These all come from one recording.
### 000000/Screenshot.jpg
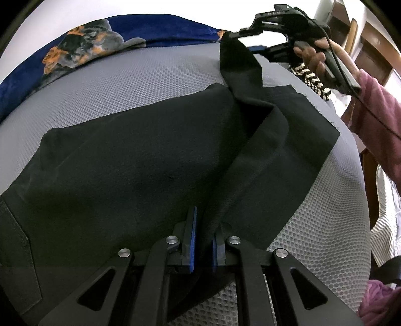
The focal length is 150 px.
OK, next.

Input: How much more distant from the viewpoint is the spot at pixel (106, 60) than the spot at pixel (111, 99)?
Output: 68 millimeters
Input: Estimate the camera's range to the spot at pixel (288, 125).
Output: 216 millimeters
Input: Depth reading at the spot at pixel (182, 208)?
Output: 129 millimeters
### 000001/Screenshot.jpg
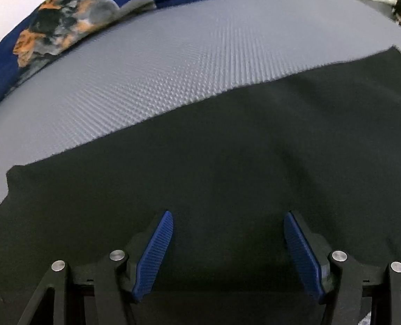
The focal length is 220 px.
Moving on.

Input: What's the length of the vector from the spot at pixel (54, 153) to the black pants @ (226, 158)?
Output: 178 millimeters
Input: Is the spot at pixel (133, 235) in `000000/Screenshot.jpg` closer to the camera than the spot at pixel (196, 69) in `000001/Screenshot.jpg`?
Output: yes
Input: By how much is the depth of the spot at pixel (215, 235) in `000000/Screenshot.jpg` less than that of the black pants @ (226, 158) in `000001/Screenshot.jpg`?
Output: 58 millimeters
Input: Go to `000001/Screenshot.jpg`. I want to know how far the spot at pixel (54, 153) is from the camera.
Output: 188 millimeters
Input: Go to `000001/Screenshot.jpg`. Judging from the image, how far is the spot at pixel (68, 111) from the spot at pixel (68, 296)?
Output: 222 millimeters
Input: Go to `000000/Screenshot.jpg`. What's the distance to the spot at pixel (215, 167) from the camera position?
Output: 153 millimeters
